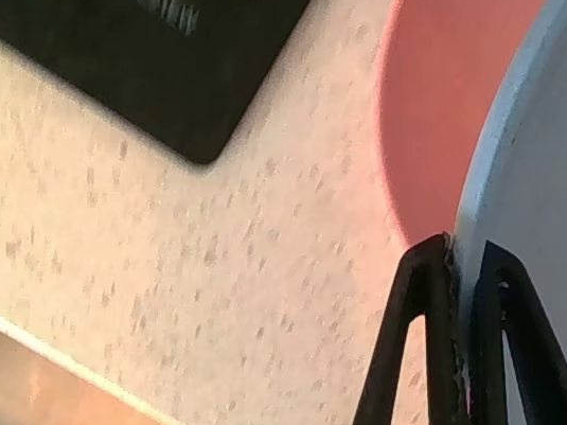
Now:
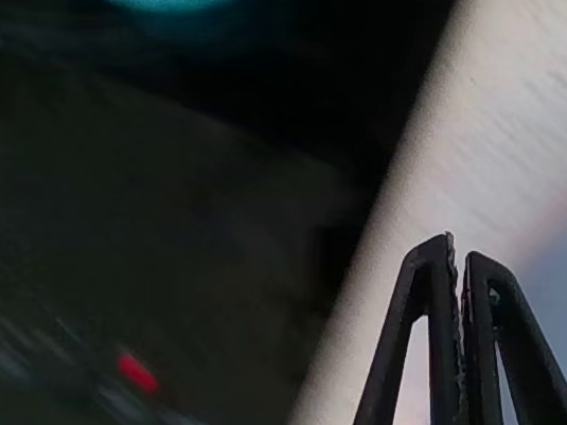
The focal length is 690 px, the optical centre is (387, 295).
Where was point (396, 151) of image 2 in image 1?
out of view
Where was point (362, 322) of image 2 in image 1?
out of view
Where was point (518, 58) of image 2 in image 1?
out of view
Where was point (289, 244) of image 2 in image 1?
out of view
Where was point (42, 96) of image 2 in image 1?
out of view
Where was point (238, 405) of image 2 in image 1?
out of view
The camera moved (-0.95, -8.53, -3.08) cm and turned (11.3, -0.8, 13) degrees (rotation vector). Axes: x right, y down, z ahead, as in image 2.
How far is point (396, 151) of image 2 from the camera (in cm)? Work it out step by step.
Same point in image 1: out of view, so can't triangulate
Depth: about 25.9 cm
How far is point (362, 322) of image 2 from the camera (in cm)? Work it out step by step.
Same point in image 1: out of view, so can't triangulate
Depth: about 26.9 cm
